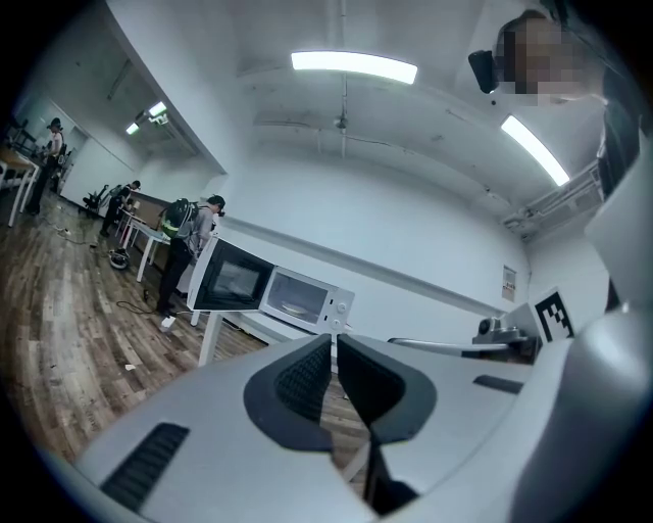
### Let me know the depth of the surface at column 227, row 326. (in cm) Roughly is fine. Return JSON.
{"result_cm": 184}

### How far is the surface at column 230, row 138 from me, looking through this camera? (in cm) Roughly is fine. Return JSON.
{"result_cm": 180}

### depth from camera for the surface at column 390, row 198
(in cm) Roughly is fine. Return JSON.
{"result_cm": 203}

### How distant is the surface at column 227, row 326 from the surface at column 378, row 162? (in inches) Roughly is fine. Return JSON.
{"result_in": 131}

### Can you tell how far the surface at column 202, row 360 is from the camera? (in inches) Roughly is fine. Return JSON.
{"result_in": 23}

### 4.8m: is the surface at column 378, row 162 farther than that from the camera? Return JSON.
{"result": false}

